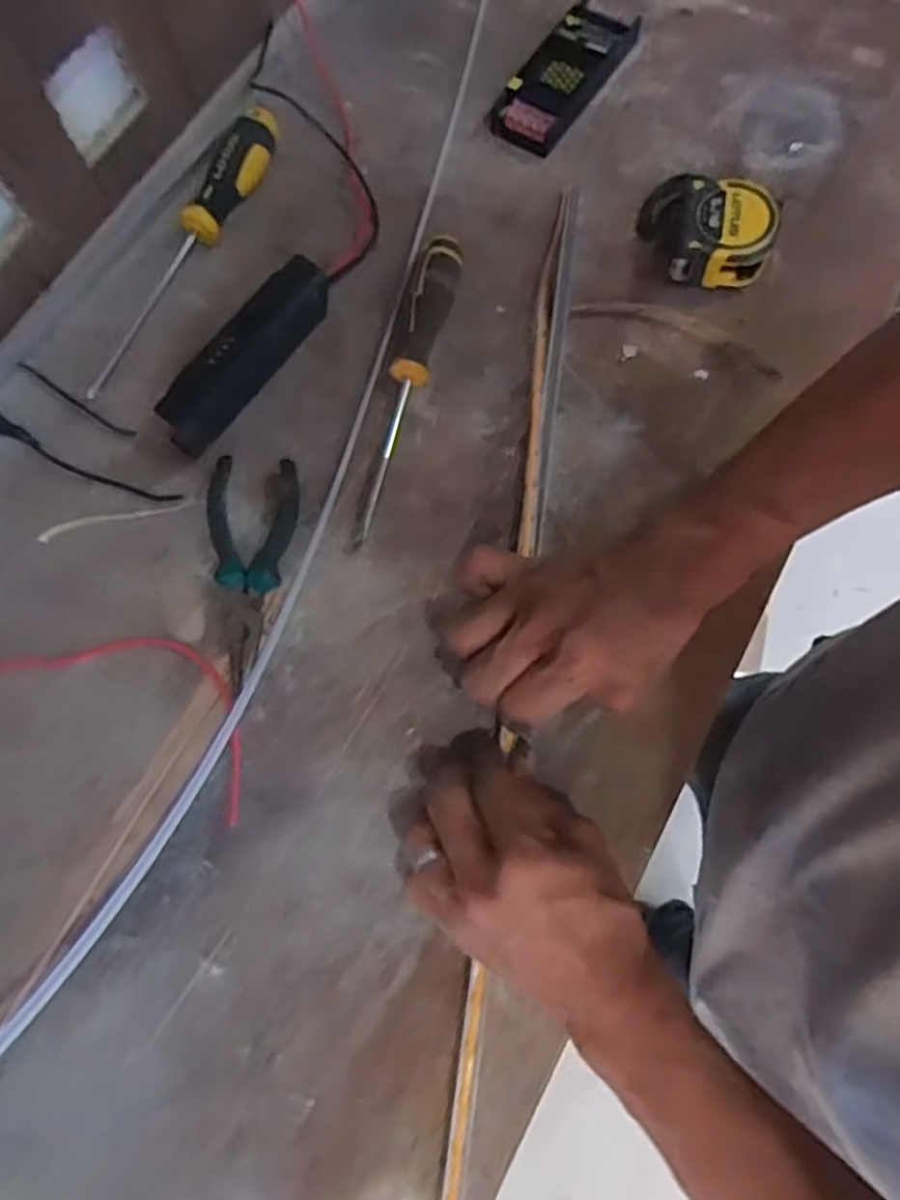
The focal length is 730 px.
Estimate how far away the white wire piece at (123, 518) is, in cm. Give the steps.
Edge pixels: (35, 538), (191, 499)
Physical span parallel to the image plane ≈ 10.6 cm
Span in pixels = √((191 - 35)² + (538 - 499)²) = 161 px
Depth = focal length × physical span / span in pixels = 730 × 10.6 / 161 = 48.1 cm
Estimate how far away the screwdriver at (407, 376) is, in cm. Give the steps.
Edge pixels: (453, 238), (352, 543)
Physical span parallel to the image plane ≈ 20.9 cm
Span in pixels = √((453 - 352)² + (543 - 238)²) = 321 px
Depth = focal length × physical span / span in pixels = 730 × 20.9 / 321 = 47.5 cm
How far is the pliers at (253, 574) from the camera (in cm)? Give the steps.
Edge pixels: (288, 459), (236, 692)
Physical span parallel to the image plane ≈ 14.7 cm
Span in pixels = √((288 - 236)² + (692 - 459)²) = 239 px
Depth = focal length × physical span / span in pixels = 730 × 14.7 / 239 = 44.9 cm
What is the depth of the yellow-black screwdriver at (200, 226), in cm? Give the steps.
Edge pixels: (253, 106), (93, 400)
Physical span parallel to the image plane ≈ 23.8 cm
Span in pixels = √((253 - 93)² + (400 - 106)²) = 335 px
Depth = focal length × physical span / span in pixels = 730 × 23.8 / 335 = 51.9 cm
